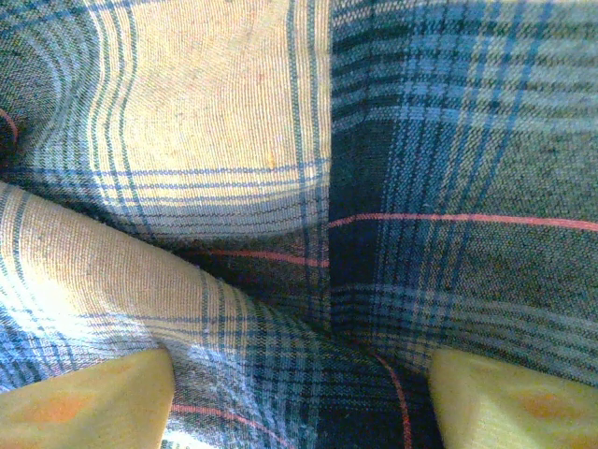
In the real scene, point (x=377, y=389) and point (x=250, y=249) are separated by 0.05 meters, point to point.
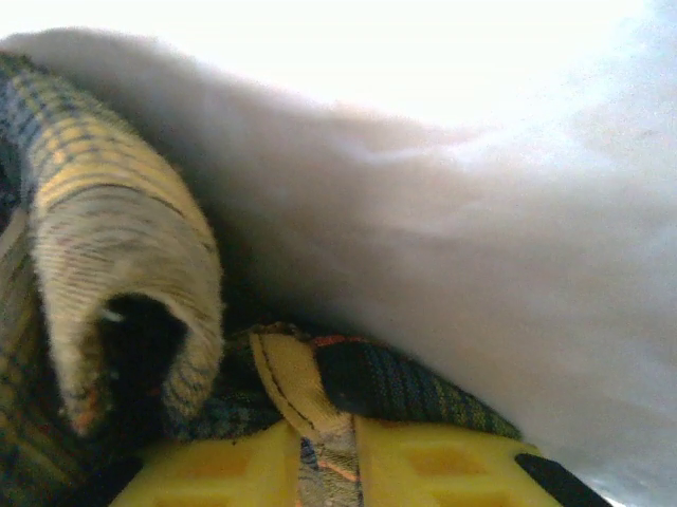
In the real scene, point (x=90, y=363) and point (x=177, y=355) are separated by 0.01 meters, point to point.
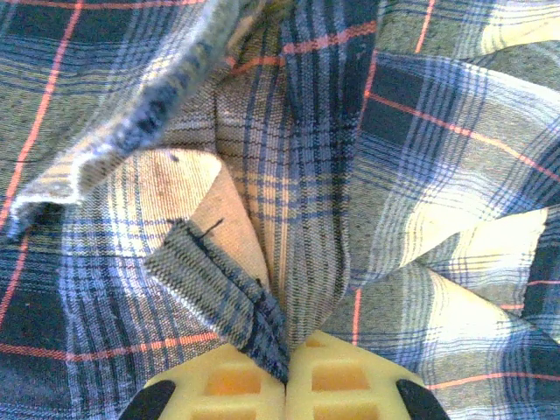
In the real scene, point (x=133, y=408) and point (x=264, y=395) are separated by 0.02 meters, point to point.
